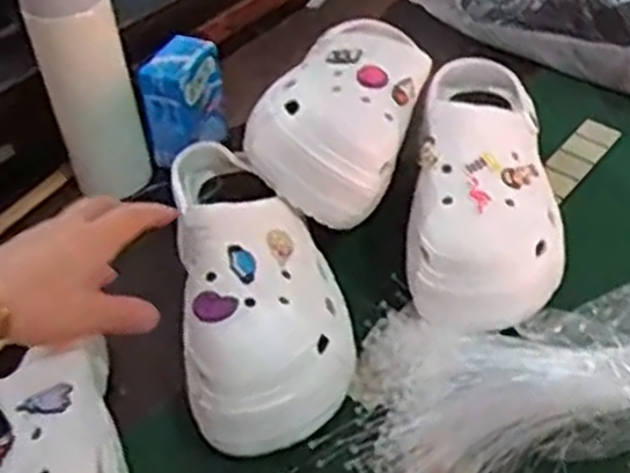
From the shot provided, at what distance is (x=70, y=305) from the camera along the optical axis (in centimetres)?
53.0

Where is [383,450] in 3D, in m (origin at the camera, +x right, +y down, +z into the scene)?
(0.045, 0.135, 0.575)

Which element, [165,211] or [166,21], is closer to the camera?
[165,211]

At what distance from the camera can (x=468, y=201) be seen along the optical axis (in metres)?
0.642

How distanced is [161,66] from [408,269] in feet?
0.913

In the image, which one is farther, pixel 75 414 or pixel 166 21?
pixel 166 21

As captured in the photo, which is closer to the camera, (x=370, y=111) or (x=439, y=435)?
(x=439, y=435)

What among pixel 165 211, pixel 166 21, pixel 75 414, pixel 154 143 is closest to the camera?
pixel 75 414

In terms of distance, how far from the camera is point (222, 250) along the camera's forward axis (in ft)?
1.975

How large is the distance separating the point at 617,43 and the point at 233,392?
524 mm

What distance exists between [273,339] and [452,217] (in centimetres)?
15.8

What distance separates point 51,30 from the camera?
2.283 feet

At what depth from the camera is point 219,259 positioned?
0.600 m

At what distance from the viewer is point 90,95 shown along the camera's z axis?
0.738m

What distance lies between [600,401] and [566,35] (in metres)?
0.442

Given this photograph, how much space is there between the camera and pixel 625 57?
82.9 centimetres

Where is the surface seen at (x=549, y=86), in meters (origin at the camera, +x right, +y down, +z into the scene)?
(0.251, -0.161, 0.912)

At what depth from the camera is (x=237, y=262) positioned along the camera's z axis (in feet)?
1.978

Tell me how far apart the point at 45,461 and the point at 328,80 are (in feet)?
1.069

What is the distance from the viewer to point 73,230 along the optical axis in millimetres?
562

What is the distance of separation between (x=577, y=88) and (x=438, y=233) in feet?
1.208

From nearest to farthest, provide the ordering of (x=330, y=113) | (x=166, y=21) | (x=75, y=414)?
(x=75, y=414)
(x=330, y=113)
(x=166, y=21)

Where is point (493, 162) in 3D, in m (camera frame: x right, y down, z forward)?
(0.136, -0.056, 0.657)
